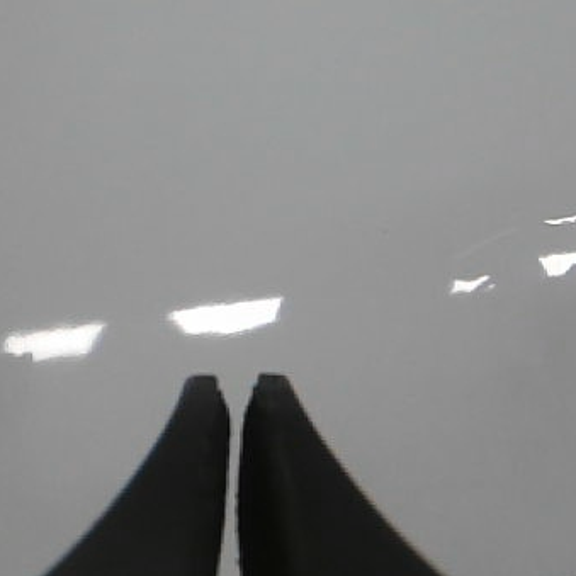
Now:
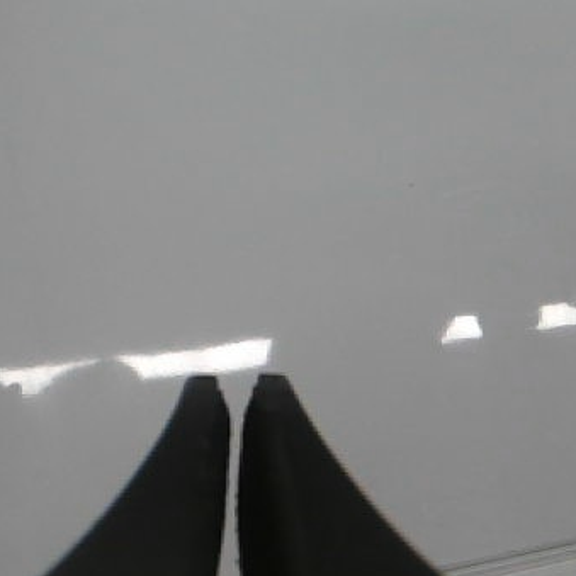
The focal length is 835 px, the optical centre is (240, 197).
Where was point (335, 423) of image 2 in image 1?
hidden
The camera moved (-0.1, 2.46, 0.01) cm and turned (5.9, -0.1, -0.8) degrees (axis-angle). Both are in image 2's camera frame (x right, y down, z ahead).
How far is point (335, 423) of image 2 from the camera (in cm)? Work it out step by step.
In image 1: hidden, so can't triangulate
Estimated depth ≈ 33.2 cm
